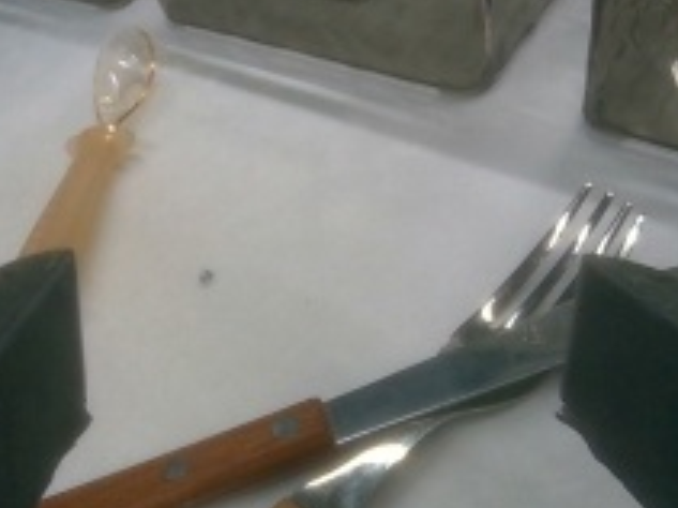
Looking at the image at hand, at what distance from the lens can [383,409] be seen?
161 mm

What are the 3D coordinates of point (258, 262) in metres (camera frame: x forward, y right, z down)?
(0.207, -0.024, 0.002)

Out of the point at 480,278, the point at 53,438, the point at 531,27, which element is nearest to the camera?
the point at 53,438

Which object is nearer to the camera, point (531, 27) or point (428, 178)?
point (428, 178)

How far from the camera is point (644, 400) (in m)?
0.086

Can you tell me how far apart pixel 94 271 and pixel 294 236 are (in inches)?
2.55

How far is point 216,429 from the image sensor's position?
176 mm

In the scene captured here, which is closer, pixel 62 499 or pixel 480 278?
pixel 62 499

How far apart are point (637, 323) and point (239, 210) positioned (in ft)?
0.499

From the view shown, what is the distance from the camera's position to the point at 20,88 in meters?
0.288

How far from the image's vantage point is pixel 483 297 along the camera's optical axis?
0.187 meters

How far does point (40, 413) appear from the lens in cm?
7.9

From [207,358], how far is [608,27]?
0.445 feet

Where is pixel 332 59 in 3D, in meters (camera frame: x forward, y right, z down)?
(0.253, -0.003, -0.070)

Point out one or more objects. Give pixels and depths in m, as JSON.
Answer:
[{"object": "knife", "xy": [223, 451], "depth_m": 0.158}]

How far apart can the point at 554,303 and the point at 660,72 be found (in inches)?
2.56

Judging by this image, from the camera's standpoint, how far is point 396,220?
0.207m

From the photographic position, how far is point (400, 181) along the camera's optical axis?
0.709 ft
